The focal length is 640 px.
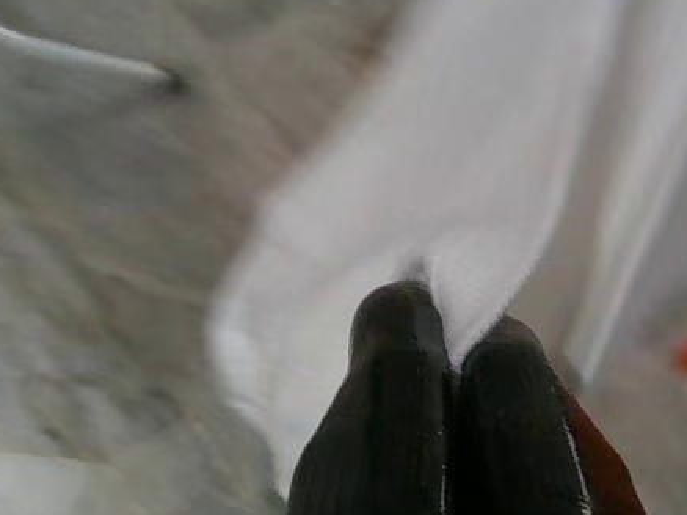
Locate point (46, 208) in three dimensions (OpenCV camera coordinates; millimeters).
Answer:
(-364, -60, 821)

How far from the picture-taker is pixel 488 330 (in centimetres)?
7.9

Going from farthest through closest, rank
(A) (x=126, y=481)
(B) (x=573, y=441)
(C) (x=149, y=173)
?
(C) (x=149, y=173)
(A) (x=126, y=481)
(B) (x=573, y=441)

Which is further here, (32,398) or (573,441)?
(32,398)

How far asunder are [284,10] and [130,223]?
421 mm

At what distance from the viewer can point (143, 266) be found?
806mm

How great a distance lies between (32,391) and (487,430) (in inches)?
28.75

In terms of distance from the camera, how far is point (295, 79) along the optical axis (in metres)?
0.944

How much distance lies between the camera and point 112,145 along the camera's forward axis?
0.858 metres

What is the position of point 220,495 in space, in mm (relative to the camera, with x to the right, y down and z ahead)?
(-124, 243, 652)

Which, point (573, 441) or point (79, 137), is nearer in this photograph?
point (573, 441)

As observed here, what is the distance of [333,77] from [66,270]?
1.496 ft

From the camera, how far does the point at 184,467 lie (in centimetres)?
66.3

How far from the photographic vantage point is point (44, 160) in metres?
0.841

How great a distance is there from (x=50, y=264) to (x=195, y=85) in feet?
1.009

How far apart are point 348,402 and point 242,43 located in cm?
95.7

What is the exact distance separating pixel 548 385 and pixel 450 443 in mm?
13

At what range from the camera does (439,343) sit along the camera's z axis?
74 mm

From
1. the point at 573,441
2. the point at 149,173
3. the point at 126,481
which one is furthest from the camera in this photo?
the point at 149,173

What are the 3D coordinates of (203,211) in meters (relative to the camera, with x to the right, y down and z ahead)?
(-0.178, -0.058, 0.839)

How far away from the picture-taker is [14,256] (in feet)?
2.601

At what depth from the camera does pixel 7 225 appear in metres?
0.808
